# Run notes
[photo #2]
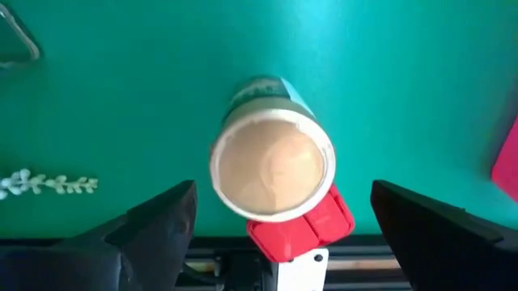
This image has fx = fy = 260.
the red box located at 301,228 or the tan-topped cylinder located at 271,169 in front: The tan-topped cylinder.
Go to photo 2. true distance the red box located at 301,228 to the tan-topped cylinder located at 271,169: 7.4 cm.
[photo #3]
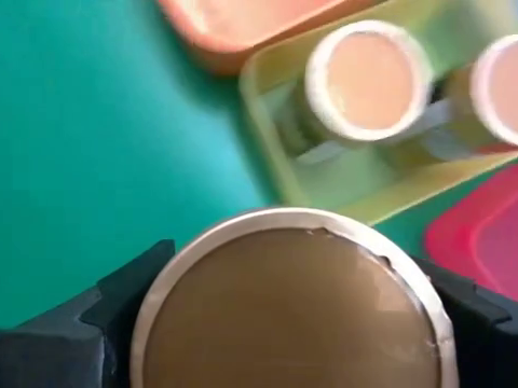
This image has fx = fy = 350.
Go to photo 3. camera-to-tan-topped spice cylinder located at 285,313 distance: 7.1 cm.
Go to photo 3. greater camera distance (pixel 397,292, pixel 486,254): Pixel 486,254.
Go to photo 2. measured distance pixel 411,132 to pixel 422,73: 5.4 cm.
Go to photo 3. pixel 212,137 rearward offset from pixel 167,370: 20.8 cm.
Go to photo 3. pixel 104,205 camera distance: 26.2 cm.
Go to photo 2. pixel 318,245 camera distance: 18.2 cm.
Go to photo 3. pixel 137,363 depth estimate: 6.8 cm.
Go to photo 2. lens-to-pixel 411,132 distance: 24.2 cm.
